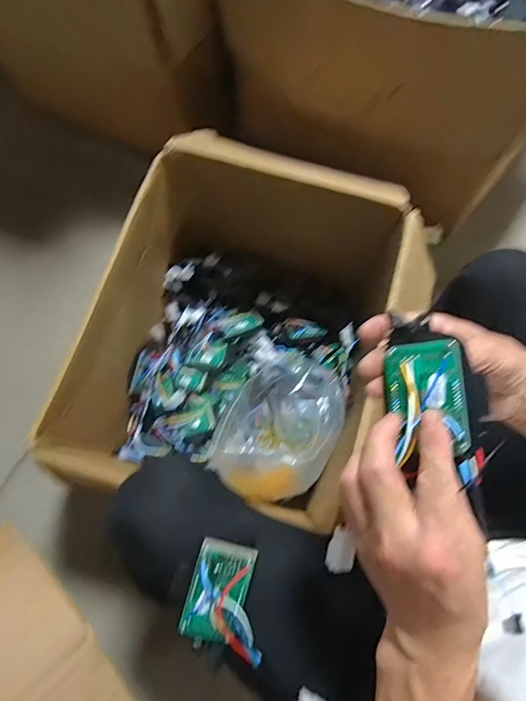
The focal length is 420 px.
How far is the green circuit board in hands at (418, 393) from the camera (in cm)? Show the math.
Edge pixels: (444, 337), (457, 458)
Actual size ≈ 8.3 cm
Size in pixels = √((457 − 444)² + (458 − 337)²) = 122 px
Depth = focal length × actual size / size in pixels = 420 × 8.3 / 122 = 28.6 cm
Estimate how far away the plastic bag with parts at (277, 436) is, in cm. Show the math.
Edge pixels: (323, 365), (243, 499)
Actual size ≈ 27.8 cm
Size in pixels = √((323 − 243)² + (499 − 365)²) = 156 px
Depth = focal length × actual size / size in pixels = 420 × 27.8 / 156 = 74.8 cm
